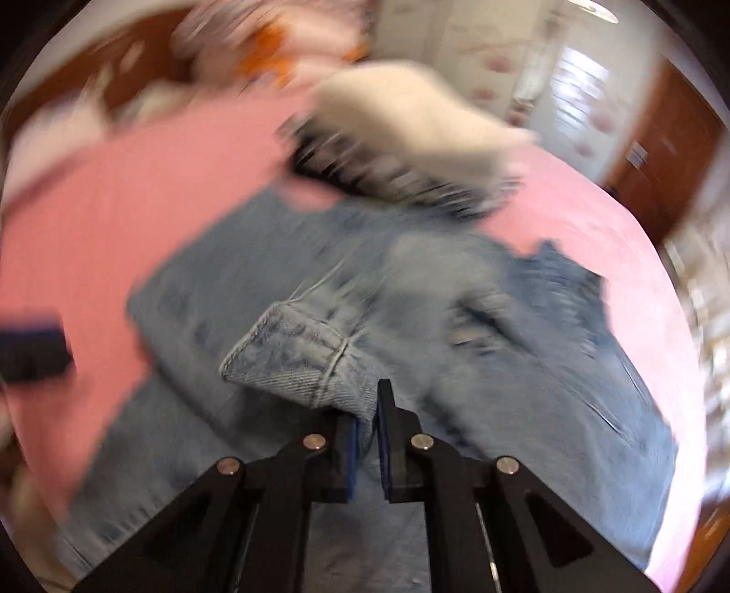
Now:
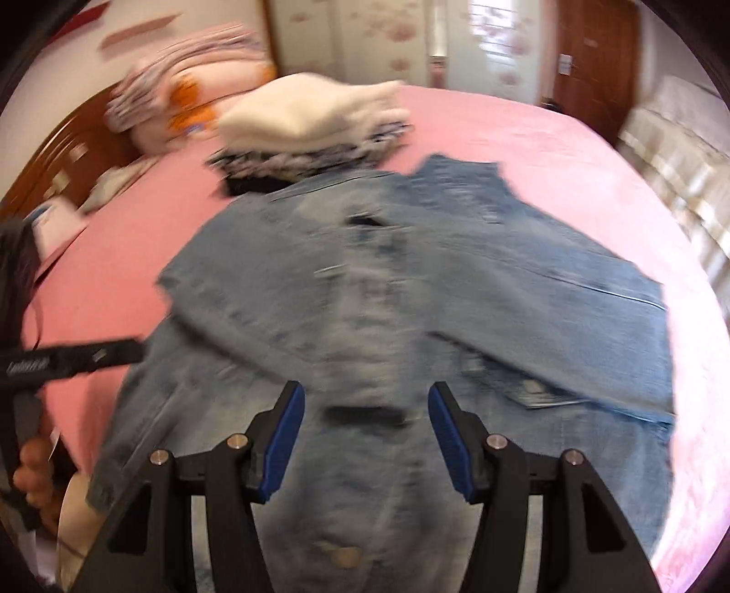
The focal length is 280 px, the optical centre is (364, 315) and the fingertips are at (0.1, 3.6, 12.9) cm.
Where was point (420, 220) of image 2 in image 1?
[538, 336]
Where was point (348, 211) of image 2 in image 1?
[461, 287]
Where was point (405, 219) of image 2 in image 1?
[528, 331]
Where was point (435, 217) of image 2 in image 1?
[547, 335]
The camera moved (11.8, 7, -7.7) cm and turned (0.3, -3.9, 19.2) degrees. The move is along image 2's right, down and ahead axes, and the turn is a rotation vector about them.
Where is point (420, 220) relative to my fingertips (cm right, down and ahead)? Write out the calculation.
Match in image 1: (538, 336)
Lens distortion: too large to triangulate
Estimated depth ≈ 31.0 cm
Right of the camera ≈ 6.5 cm
Down from the camera ≈ -11.1 cm
Offset = (right, down, depth) − fingertips = (6.5, -11.1, 31.0) − (0.1, 3.6, 12.9) = (6.4, -14.7, 18.1) cm
If I closed now, would that point be between the fingertips? no
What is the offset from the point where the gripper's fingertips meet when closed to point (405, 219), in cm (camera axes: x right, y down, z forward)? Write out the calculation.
Match in image 1: (528, 331)
Lens distortion: too large to triangulate
Estimated depth ≈ 31.0 cm
Right of the camera ≈ 4.7 cm
Down from the camera ≈ -11.2 cm
Offset = (right, down, depth) − fingertips = (4.7, -11.2, 31.0) − (0.1, 3.6, 12.9) = (4.6, -14.8, 18.1) cm
If I closed now, would that point be between the fingertips? no
